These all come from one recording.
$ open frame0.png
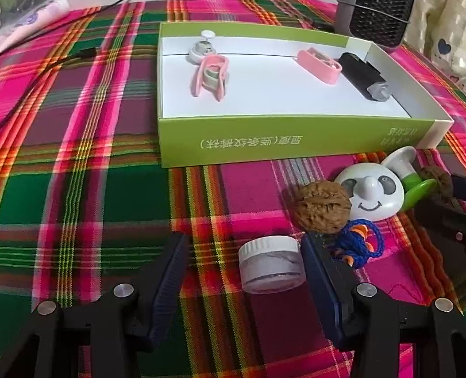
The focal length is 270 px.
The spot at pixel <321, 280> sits 8.5 cm from the camera.
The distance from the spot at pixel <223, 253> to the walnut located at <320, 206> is 5.3 cm.
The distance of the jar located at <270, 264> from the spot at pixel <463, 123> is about 33.9 cm.
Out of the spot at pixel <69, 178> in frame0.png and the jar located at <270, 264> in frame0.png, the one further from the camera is the spot at pixel <69, 178> in frame0.png.
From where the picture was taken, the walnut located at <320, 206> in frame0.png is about 13.0 cm away.
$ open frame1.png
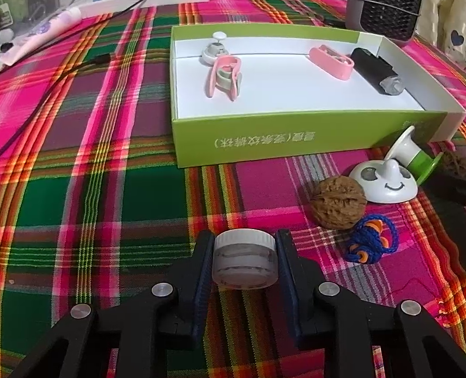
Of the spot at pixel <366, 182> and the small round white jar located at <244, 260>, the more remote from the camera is the spot at pixel <366, 182>.
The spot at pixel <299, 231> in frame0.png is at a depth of 14.1 cm.
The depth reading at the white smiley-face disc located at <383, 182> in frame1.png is 13.2 cm.
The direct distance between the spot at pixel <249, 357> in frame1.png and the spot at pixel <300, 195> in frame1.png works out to 9.2 cm.
